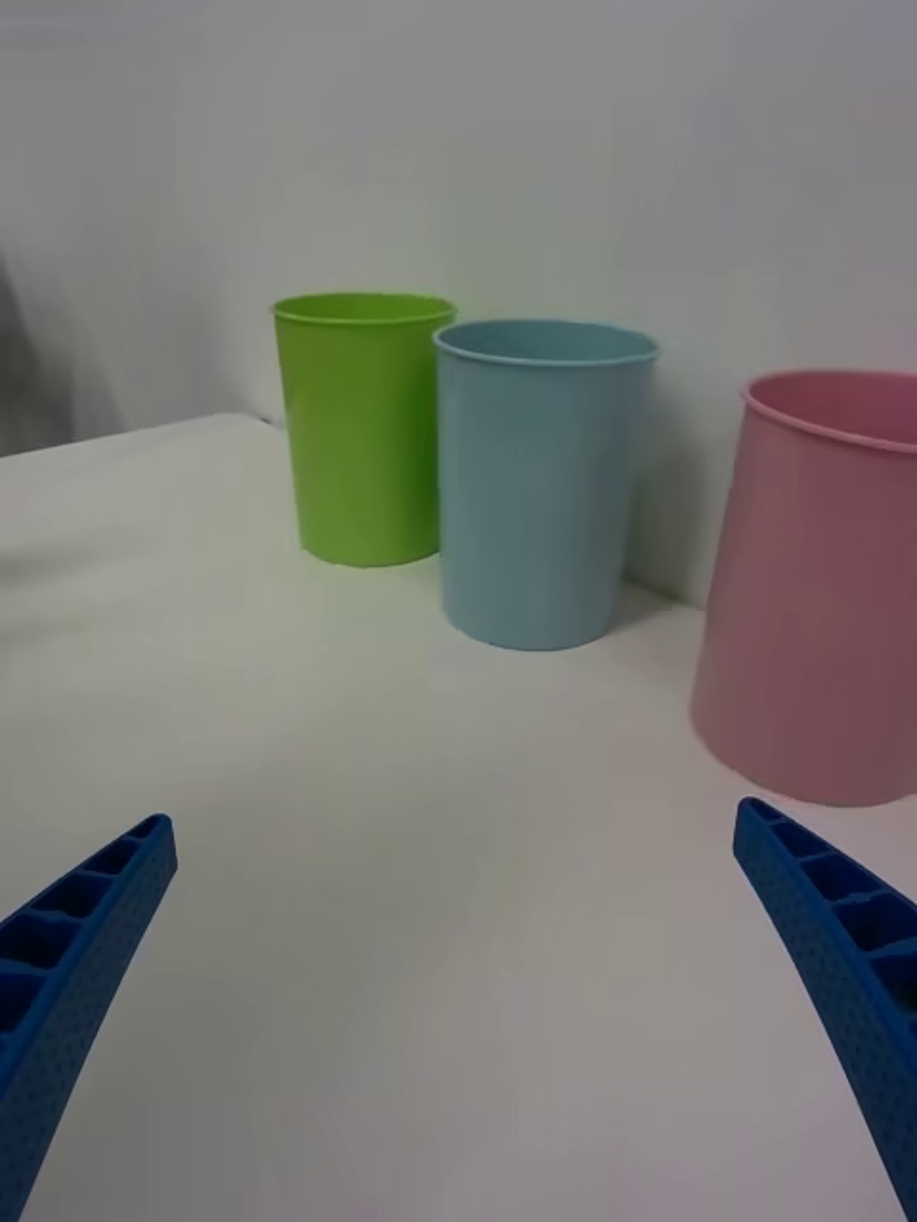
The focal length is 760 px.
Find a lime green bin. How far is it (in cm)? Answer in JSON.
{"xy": [363, 430], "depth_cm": 63.7}
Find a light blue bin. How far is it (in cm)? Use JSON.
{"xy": [541, 485], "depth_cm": 51.7}
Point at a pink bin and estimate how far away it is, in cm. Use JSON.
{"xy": [822, 592], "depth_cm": 38.9}
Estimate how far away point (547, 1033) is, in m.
0.32
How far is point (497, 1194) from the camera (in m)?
0.27
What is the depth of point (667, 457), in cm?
62.2
